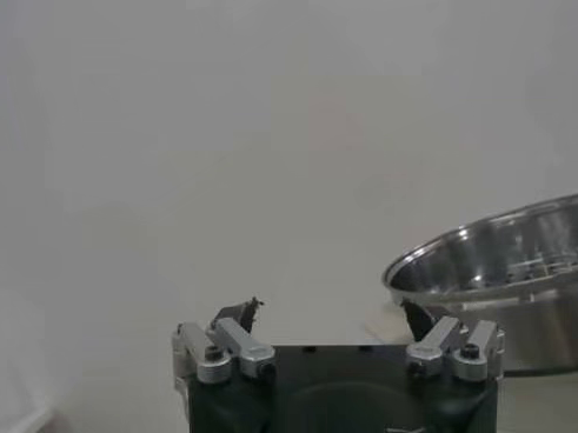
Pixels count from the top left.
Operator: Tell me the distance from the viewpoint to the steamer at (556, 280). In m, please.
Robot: 0.262 meters or so.
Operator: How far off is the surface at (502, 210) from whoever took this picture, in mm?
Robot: Its depth is about 665 millimeters.
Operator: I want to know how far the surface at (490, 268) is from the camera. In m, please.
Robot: About 0.497 meters.
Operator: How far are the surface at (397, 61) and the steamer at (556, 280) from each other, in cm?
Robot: About 47.0 centimeters, straight-line.
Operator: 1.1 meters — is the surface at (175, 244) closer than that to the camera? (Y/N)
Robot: Y
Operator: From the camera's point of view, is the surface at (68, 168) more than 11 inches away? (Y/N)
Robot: Y
